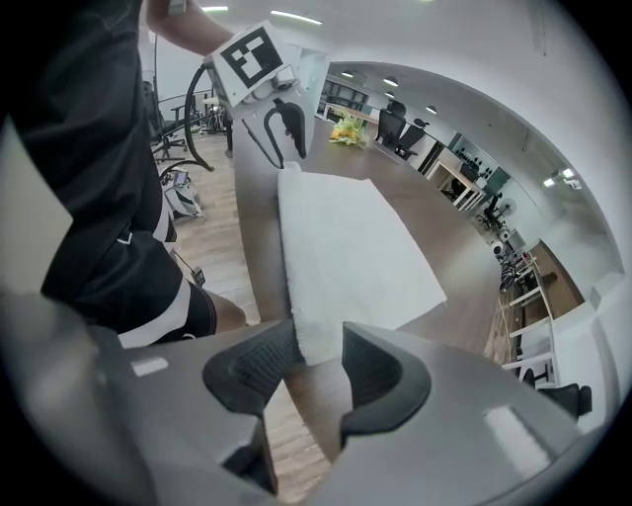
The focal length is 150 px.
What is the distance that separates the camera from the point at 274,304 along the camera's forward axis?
0.134m

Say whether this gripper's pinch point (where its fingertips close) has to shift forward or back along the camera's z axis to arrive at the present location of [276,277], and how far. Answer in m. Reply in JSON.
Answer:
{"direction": "forward", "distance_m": 0.044}

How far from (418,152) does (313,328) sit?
3310 millimetres

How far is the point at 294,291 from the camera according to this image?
0.147 meters

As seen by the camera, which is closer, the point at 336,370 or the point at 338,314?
the point at 336,370

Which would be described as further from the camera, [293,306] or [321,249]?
[321,249]

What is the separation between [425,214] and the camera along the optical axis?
0.338 m

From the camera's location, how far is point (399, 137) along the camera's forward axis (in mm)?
1503

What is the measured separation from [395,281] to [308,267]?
0.391 feet

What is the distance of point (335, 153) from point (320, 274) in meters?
0.410

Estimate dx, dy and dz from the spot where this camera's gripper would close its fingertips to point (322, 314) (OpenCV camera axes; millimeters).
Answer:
(10, 12, 33)

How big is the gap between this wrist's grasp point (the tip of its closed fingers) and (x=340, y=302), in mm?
54

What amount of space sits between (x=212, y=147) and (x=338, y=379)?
2.895 m

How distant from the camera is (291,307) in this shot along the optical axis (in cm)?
13.7

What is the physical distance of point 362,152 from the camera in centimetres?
50.2

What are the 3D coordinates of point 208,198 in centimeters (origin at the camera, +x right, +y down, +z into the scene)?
(-103.2, -47.8, 116.9)

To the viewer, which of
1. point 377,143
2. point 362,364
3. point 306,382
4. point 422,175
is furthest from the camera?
point 377,143

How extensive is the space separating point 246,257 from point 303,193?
0.149 metres

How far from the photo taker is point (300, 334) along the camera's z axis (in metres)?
0.124

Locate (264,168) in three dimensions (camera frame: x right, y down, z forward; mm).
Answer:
(-110, -162, 268)

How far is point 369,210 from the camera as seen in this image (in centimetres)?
27.0

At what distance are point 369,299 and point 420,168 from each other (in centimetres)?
318.4

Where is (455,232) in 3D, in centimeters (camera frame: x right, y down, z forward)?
(39.9, -4.8, 34.5)

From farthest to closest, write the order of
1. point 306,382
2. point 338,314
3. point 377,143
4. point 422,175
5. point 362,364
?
point 377,143 → point 422,175 → point 338,314 → point 306,382 → point 362,364

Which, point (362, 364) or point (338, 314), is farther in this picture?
point (338, 314)

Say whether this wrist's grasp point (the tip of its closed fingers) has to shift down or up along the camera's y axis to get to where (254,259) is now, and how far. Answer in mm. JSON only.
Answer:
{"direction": "up", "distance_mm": 42}

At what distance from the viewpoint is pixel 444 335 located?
15.4 cm
